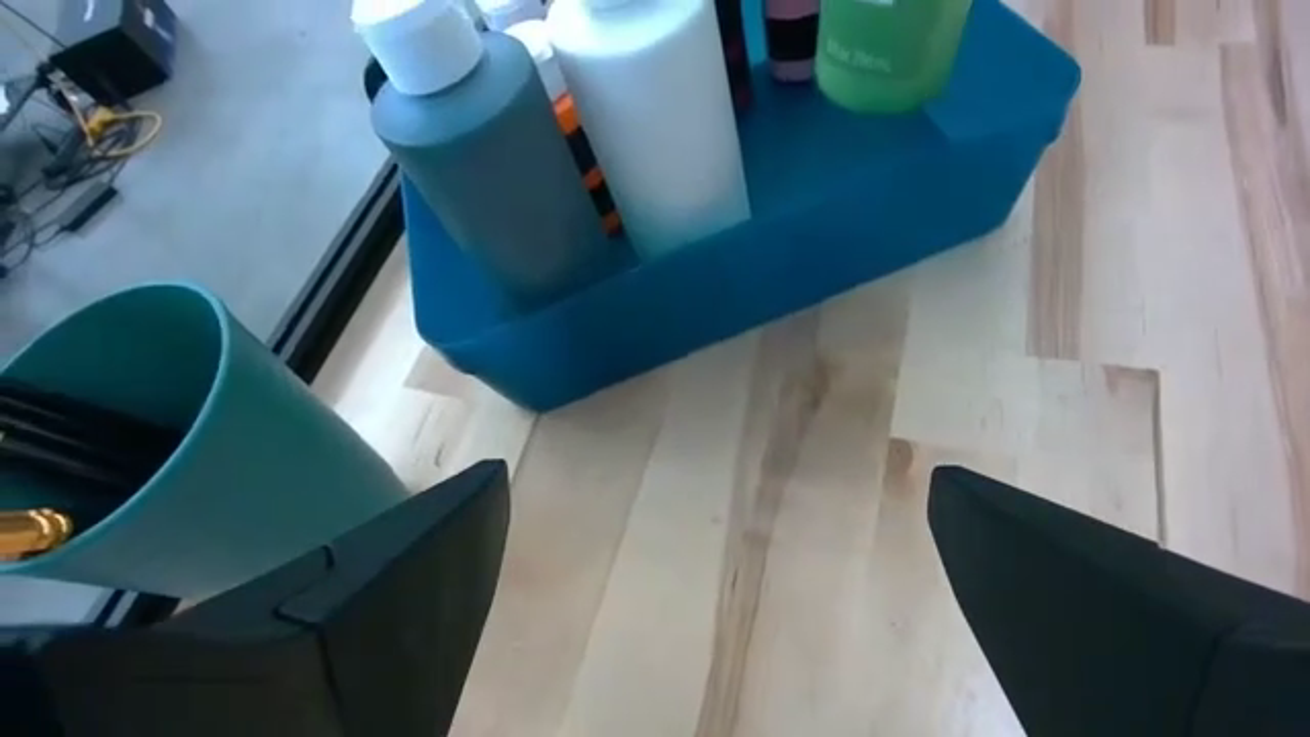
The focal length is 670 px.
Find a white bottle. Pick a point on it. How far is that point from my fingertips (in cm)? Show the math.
Where the fingertips would meet: at (722, 490), depth ≈ 11.0 cm
White bottle: at (645, 103), depth ≈ 19.2 cm
Forward = object depth - fingertip depth = 19.2 - 11.0 = 8.2 cm
Right of the fingertips ≈ -1.5 cm
Down from the fingertips ≈ -9.8 cm
Distance = √(forward² + right² + down²) = √(8.2² + (-1.5)² + (-9.8)²) = 12.9 cm
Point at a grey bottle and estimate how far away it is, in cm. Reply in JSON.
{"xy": [482, 164], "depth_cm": 18.5}
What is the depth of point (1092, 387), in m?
0.24
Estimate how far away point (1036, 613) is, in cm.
8.1
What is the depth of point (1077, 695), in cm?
7.5
